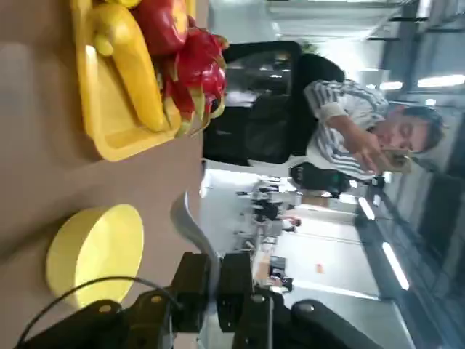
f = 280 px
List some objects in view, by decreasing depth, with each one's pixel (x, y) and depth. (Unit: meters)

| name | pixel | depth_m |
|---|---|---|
| black office chair | [263, 118] | 1.315 |
| yellow bowl | [99, 242] | 0.338 |
| yellow tray | [110, 118] | 0.337 |
| red apple | [163, 24] | 0.312 |
| yellow banana | [118, 35] | 0.240 |

